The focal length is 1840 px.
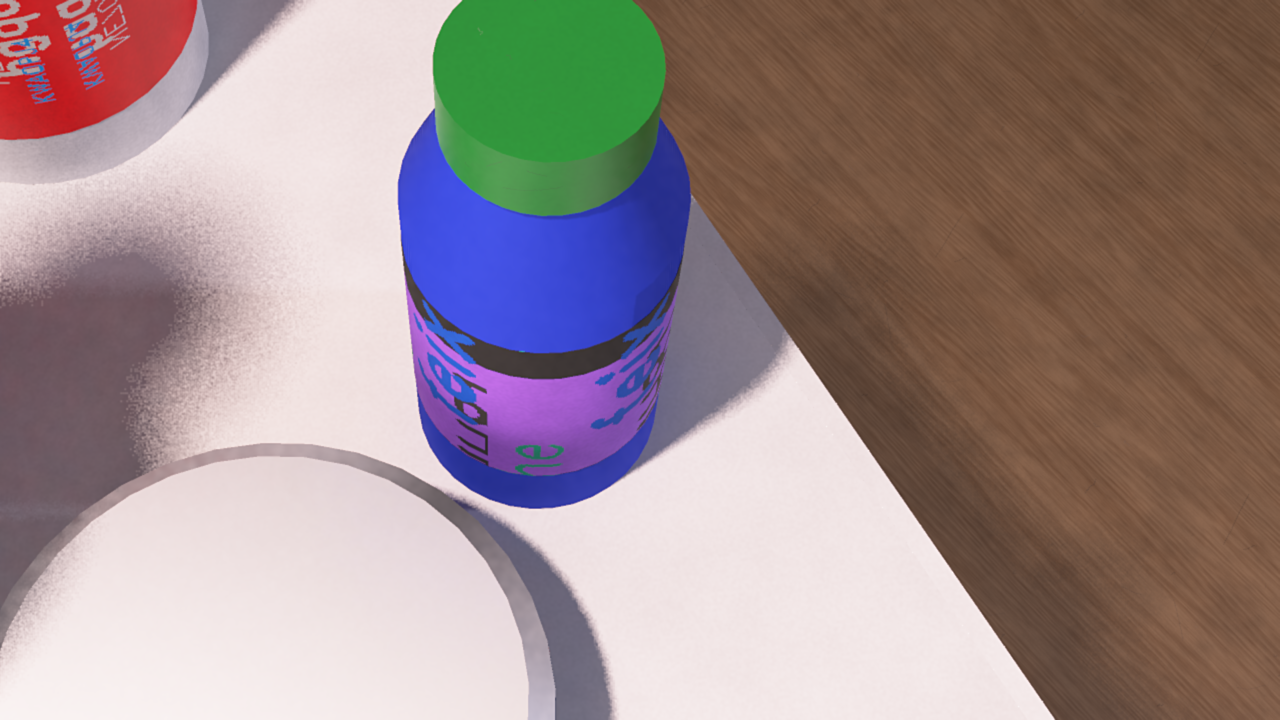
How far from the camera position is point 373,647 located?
0.269 meters

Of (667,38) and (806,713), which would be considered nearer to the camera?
(806,713)

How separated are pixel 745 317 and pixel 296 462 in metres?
0.094

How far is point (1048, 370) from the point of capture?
1.827 m

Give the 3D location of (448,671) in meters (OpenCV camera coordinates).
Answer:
(-0.028, 0.045, 0.269)

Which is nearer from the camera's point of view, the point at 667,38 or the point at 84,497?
the point at 84,497

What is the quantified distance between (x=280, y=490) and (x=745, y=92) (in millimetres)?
1707

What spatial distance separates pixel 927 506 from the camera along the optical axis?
5.753ft

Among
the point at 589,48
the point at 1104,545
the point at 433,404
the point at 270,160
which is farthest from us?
the point at 1104,545

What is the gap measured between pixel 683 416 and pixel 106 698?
0.369ft

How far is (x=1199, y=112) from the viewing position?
1.978m

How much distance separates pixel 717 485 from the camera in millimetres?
322

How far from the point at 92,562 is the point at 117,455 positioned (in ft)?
0.158

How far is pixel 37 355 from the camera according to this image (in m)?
0.325

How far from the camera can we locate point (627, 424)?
301 mm

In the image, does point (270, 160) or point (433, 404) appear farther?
point (270, 160)

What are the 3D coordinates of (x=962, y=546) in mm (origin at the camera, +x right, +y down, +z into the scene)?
(304, 176, 1738)

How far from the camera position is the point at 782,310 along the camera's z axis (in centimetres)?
183.8

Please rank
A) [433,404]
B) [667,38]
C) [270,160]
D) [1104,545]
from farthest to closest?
[667,38] → [1104,545] → [270,160] → [433,404]

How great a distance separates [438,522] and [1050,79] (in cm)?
180.0

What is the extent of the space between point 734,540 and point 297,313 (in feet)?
0.290

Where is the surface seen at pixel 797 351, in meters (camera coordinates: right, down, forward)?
(0.029, -0.002, 0.335)

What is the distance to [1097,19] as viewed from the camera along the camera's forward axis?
202.5cm
